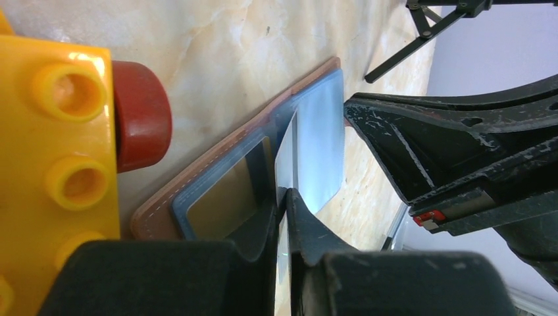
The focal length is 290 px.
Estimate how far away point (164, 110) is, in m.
0.07
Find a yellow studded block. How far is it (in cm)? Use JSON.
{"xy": [58, 200], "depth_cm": 4.7}
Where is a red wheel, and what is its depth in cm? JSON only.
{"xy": [142, 108], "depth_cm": 6.2}
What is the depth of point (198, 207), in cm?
11.1
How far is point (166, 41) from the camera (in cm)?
9.0
